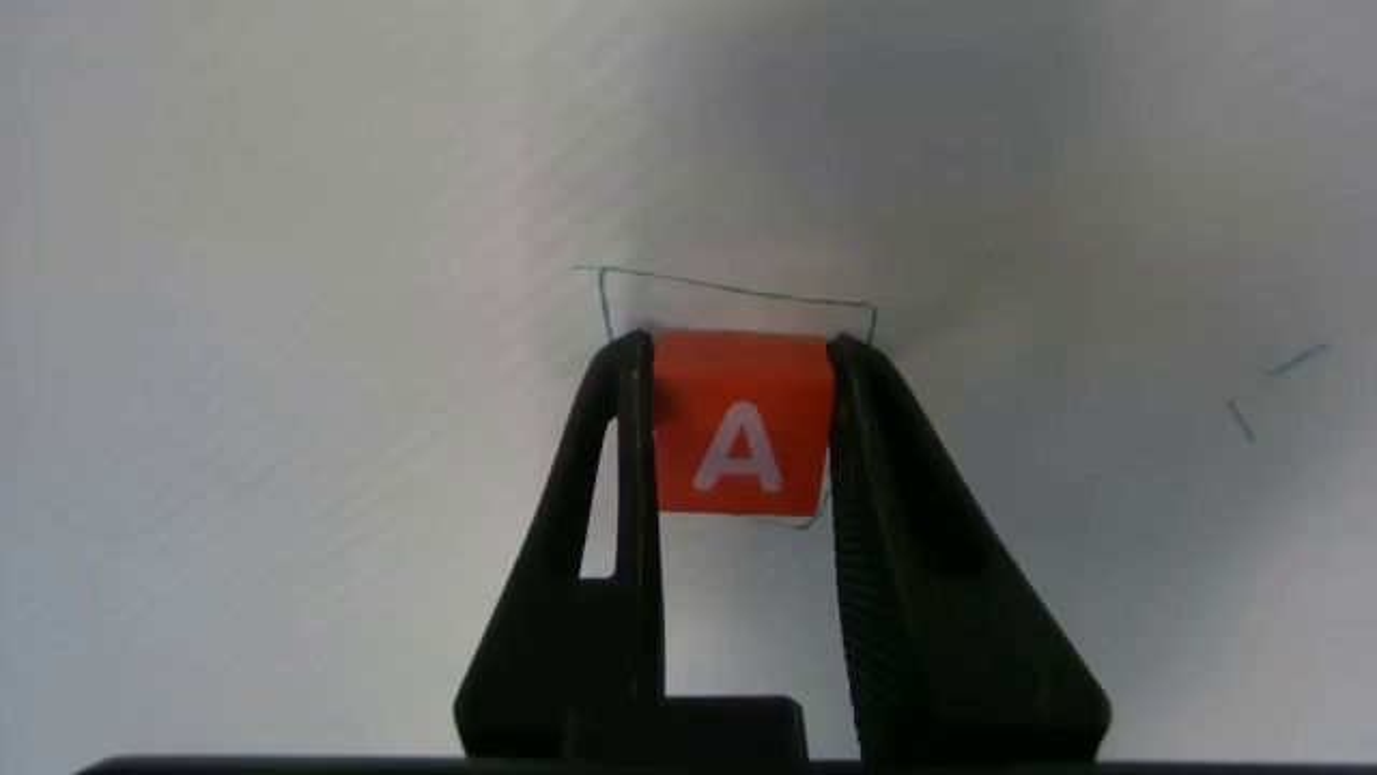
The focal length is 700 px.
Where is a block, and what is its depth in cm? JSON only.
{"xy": [743, 384], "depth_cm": 11.2}
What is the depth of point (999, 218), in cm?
11.0
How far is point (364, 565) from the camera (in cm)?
15.6
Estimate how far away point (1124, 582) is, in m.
0.141
